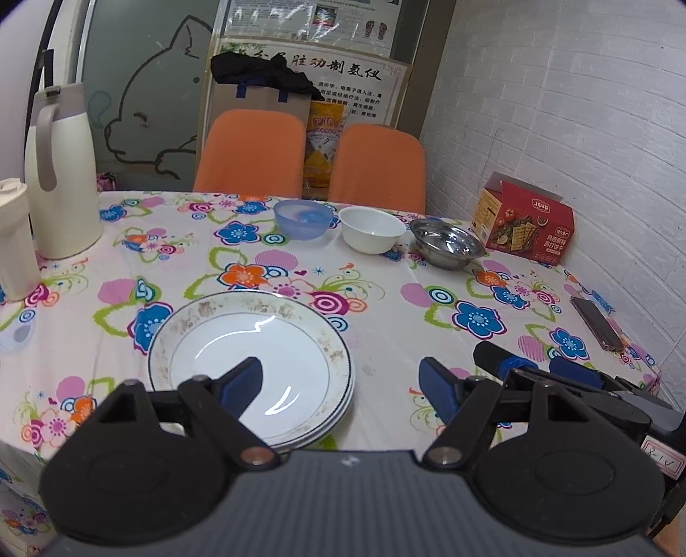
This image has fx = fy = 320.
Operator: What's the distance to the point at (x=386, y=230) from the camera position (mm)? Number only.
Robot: 570
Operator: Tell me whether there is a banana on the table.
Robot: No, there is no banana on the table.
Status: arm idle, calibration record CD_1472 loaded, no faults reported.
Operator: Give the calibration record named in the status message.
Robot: The calibration record is CD_1472.
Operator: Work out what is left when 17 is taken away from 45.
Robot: 28
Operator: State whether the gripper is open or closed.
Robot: It is open.
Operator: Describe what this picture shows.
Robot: A robot gripper faces a table with a flowery cloth, holding plates, bowls, a pitcher and a red box, with two orange chairs behind it.
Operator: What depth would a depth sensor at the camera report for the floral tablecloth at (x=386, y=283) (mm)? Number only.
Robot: 470
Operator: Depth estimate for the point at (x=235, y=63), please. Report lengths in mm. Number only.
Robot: 1021
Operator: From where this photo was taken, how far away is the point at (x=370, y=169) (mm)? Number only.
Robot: 1106
